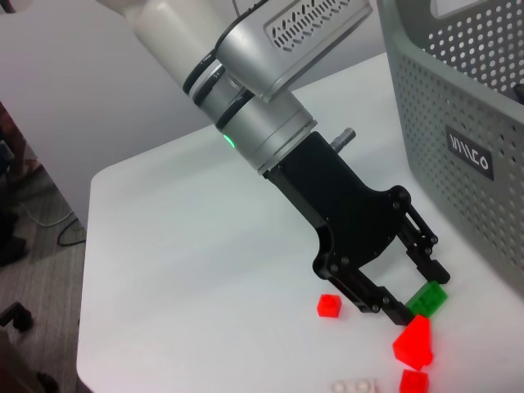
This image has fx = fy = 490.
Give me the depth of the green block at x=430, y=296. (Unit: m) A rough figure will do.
0.37 m

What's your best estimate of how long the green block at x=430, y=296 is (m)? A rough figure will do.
0.03 m

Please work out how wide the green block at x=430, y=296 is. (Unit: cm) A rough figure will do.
2 cm

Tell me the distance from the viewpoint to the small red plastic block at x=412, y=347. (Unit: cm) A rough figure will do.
33 cm

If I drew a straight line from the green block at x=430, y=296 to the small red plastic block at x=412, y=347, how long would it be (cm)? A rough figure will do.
5 cm

